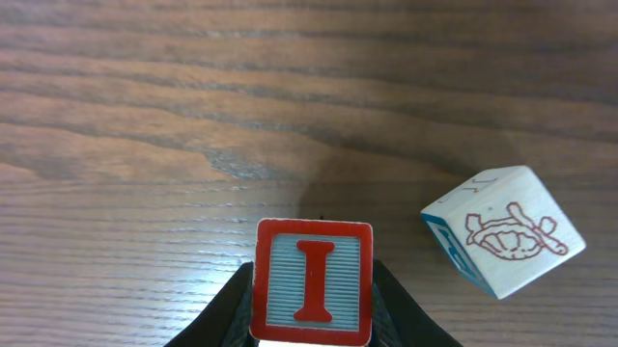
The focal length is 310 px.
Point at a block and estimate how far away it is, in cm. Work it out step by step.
Location: (314, 253)
Endpoints: (254, 277), (371, 285)
Size in the image = sqrt((371 - 254)^2 + (285 - 277)^2) = 117 px
Real size: about 2.9 cm
Depth = focal length * real size / size in the image = 310 * 2.9 / 117 = 7.7 cm
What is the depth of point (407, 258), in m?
0.12
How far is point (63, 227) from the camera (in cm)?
13.7
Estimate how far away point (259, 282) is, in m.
0.08
